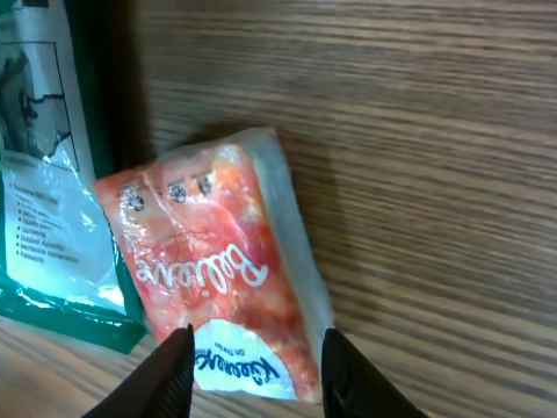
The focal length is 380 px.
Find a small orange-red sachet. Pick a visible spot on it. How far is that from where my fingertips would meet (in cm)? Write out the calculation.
Where the fingertips would meet: pixel (256, 346), depth ≈ 9.5 cm
Small orange-red sachet: pixel (210, 273), depth ≈ 10.0 cm
Ahead = object depth − fingertip depth = 10.0 − 9.5 = 0.5 cm
Right of the fingertips ≈ -1.2 cm
Down from the fingertips ≈ -1.8 cm
Distance = √(ahead² + right² + down²) = √(0.5² + (-1.2)² + (-1.8)²) = 2.2 cm
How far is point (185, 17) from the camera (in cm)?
10.9
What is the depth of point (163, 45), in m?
0.115
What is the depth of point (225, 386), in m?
0.114
